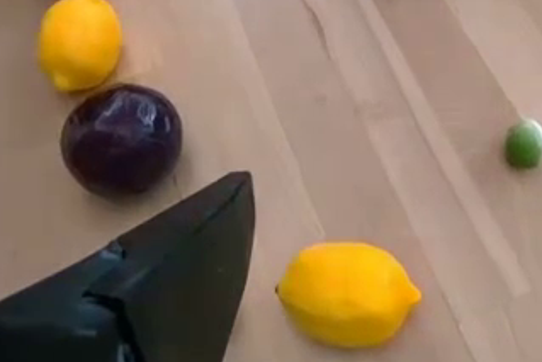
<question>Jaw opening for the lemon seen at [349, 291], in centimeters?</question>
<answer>6 centimeters.</answer>
